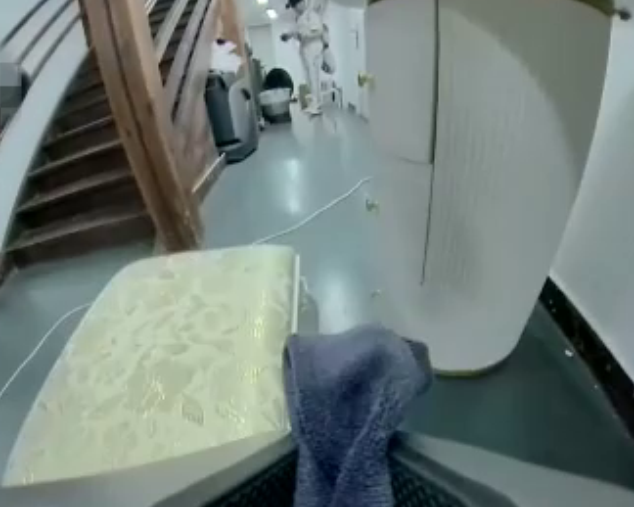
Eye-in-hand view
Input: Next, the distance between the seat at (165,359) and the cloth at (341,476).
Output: 0.202m
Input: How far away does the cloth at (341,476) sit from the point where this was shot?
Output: 0.079m
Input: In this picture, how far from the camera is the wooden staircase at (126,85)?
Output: 0.909m
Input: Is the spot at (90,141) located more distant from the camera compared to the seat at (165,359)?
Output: yes
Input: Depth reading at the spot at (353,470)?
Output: 0.079m
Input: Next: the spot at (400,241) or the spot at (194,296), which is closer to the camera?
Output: the spot at (194,296)
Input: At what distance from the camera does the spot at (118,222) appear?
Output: 1.356m
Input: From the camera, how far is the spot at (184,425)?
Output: 0.176m
